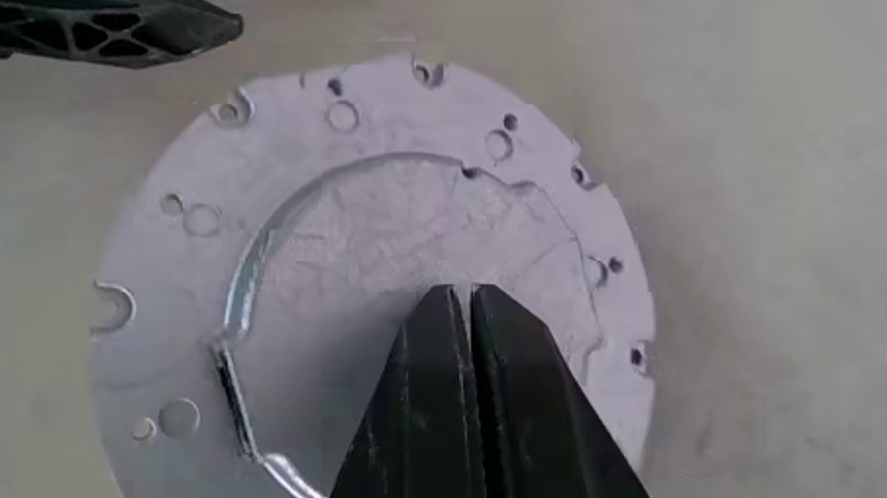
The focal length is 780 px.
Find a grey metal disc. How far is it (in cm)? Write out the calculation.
Location: (277, 246)
Opposite edges: (111, 462), (599, 185)
Apparent size = sqrt((599 - 111)^2 + (462 - 185)^2) = 561 px
Actual size ≈ 8.3 cm
Depth = focal length * actual size / apparent size = 780 * 8.3 / 561 = 11.5 cm
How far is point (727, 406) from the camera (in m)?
0.17
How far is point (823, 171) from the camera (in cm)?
19.0
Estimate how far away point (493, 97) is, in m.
0.12
